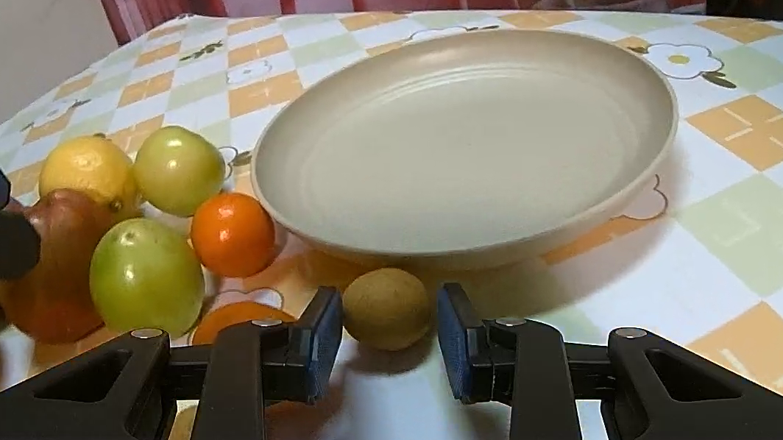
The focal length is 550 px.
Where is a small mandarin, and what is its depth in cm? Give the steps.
Location: (232, 232)
Endpoints: (209, 200), (257, 273)
Size in the image = sqrt((257 - 209)^2 + (273 - 200)^2) = 87 px
Physical size: about 3.5 cm
Depth = focal length * physical size / size in the image = 550 * 3.5 / 87 = 22.1 cm
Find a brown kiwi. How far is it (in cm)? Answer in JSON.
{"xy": [385, 308], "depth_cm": 14.6}
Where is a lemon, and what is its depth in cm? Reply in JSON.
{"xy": [83, 169], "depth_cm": 24.3}
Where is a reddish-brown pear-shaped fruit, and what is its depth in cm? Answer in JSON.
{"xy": [59, 272], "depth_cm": 18.8}
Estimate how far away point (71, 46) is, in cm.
114.5
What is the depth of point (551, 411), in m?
0.07
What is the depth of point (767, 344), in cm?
13.4
